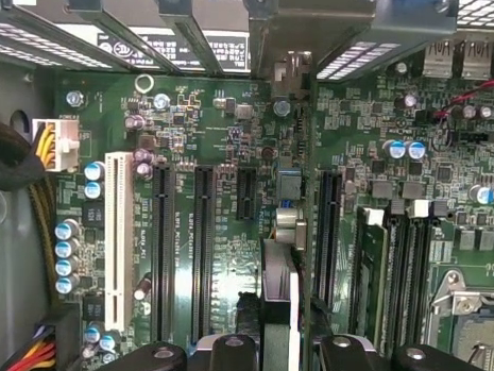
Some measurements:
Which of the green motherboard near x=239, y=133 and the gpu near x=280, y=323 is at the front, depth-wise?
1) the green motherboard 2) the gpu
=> 2
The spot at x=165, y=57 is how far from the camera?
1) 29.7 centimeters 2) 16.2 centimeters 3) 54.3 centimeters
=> 2
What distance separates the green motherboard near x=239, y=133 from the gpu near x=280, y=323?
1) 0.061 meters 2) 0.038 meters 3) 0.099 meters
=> 3
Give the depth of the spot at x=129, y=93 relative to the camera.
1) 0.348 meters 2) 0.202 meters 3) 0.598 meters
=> 2
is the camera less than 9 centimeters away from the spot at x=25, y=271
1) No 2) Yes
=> 1
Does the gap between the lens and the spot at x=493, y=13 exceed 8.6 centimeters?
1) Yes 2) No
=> 1
